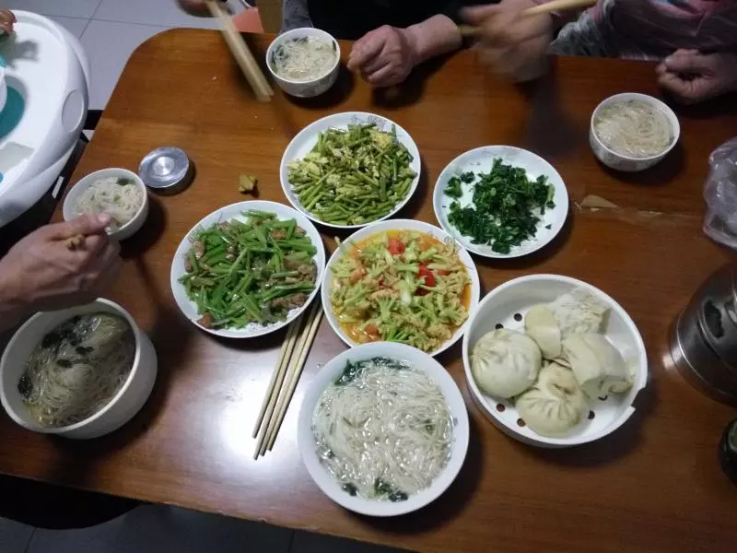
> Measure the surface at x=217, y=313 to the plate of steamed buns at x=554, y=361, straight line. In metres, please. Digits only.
0.439
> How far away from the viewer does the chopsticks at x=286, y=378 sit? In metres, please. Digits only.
0.939
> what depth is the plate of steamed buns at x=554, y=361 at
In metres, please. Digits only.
0.880
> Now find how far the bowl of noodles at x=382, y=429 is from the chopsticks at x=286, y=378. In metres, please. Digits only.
0.148
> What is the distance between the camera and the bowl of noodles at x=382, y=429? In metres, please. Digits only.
0.879
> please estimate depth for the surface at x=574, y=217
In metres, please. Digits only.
1.035
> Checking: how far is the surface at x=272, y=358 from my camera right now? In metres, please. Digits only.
0.959
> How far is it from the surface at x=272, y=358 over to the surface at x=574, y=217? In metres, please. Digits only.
0.469
